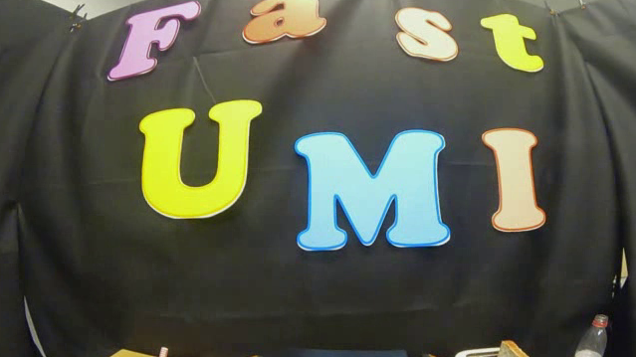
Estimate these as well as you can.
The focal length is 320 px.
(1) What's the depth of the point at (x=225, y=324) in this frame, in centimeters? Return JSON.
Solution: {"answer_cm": 66.1}
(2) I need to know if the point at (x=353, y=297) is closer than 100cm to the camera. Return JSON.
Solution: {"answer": true}
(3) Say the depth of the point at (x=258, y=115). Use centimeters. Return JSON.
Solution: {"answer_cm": 76.0}
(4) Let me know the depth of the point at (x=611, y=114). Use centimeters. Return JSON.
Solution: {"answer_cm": 62.6}
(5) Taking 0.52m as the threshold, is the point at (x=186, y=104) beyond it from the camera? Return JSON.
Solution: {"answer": true}
